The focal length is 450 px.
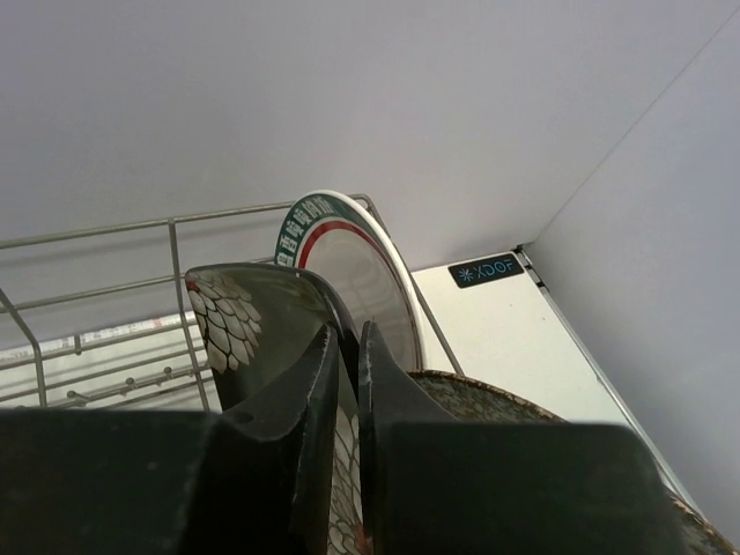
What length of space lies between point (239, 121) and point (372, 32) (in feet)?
0.333

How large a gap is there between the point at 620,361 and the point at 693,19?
36.9 centimetres

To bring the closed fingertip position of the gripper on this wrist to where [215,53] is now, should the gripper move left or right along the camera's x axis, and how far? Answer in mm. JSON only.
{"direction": "left", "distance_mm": 80}

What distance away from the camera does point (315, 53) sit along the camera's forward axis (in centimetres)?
27.6

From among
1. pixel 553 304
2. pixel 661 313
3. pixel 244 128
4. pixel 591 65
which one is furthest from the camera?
pixel 553 304

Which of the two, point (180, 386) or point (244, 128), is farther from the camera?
point (180, 386)

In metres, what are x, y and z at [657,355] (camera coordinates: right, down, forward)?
(0.332, 0.082, 0.519)

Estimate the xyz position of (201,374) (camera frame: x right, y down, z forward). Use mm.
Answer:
(-153, 81, 409)

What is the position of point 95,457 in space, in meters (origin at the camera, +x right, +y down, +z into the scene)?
(-0.020, 0.012, 0.032)

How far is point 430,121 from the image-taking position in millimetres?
366

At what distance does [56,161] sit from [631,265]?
1.831 feet

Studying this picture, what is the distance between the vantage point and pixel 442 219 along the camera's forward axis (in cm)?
49.7

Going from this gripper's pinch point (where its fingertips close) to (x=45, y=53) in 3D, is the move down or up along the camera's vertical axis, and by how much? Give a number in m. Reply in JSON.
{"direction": "up", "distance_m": 0.128}

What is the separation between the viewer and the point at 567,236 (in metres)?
0.596

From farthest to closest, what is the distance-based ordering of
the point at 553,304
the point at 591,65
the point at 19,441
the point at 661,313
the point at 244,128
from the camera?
1. the point at 553,304
2. the point at 661,313
3. the point at 591,65
4. the point at 244,128
5. the point at 19,441

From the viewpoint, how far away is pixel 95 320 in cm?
39.7

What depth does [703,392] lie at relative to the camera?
0.482m

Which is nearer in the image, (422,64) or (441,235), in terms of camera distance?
(422,64)

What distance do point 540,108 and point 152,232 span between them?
347 millimetres

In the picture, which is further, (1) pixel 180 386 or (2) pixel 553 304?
(2) pixel 553 304

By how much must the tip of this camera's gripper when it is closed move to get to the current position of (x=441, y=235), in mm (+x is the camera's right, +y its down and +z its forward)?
(88, -73, 375)

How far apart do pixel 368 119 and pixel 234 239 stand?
5.96 inches

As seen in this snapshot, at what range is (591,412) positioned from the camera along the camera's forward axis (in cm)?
50.6

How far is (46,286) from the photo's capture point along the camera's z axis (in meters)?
0.343

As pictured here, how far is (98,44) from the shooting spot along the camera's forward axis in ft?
0.733

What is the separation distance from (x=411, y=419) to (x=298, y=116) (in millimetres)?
278

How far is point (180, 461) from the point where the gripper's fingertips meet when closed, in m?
0.114
